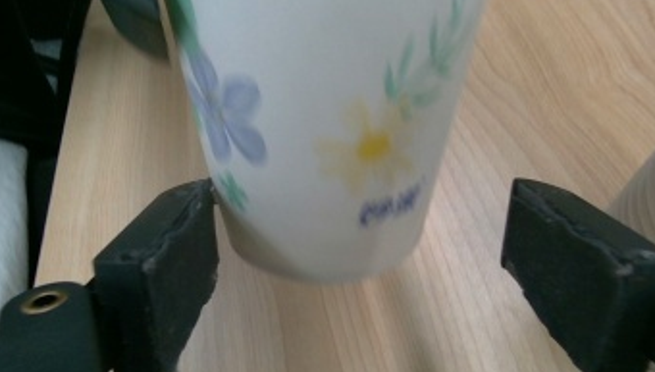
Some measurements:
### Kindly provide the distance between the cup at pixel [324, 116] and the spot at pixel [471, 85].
Roughly 17.3 cm.

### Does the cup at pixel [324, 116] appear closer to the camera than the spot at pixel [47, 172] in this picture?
Yes.

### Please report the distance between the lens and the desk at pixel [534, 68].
Roughly 22.4 cm.

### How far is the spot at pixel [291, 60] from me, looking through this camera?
Roughly 6.9 cm.

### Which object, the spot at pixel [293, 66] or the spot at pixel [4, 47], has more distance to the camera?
The spot at pixel [4, 47].

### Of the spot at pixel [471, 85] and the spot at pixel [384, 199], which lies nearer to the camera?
The spot at pixel [384, 199].

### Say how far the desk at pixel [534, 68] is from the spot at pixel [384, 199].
Roughly 18.1 cm.

